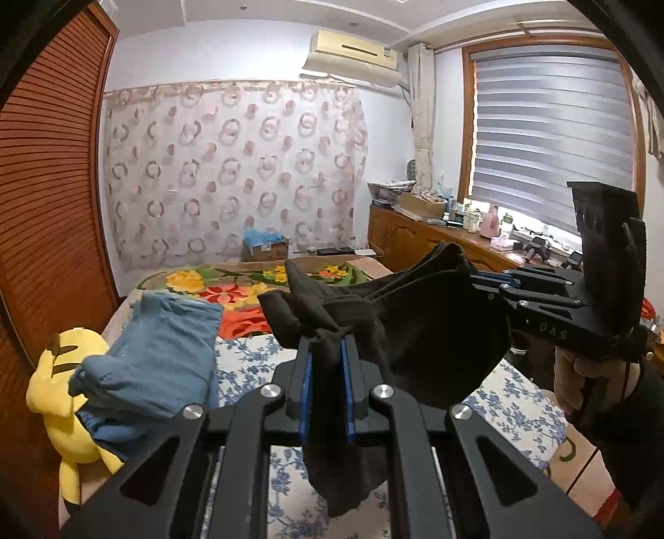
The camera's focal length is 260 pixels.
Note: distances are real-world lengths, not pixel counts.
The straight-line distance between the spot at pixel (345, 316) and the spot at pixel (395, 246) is 211 cm.
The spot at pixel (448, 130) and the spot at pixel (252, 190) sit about 177 cm from each other.
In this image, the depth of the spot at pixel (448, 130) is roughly 179 cm.
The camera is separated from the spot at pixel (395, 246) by 215 cm.
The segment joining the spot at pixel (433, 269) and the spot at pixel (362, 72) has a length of 231 cm.
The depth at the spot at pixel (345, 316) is 13 cm.
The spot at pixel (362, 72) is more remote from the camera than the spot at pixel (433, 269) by 149 cm.
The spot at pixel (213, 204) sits 185 cm from the camera.
